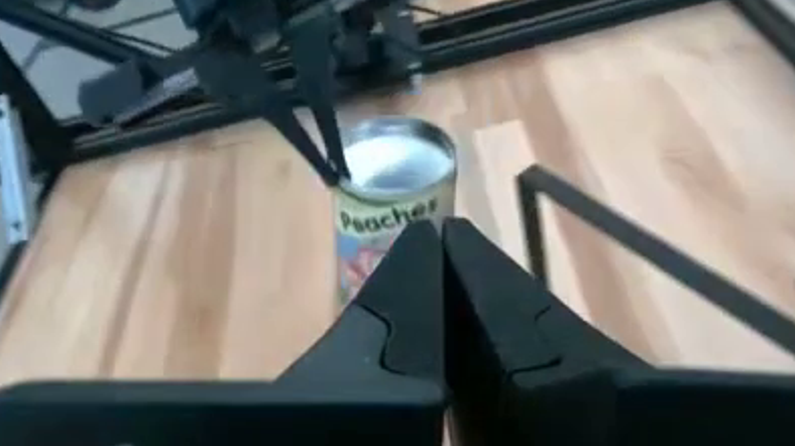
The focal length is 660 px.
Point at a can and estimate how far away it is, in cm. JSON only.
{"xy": [394, 192], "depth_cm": 32.4}
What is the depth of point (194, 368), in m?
0.49
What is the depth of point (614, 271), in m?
0.45
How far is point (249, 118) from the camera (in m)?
0.72
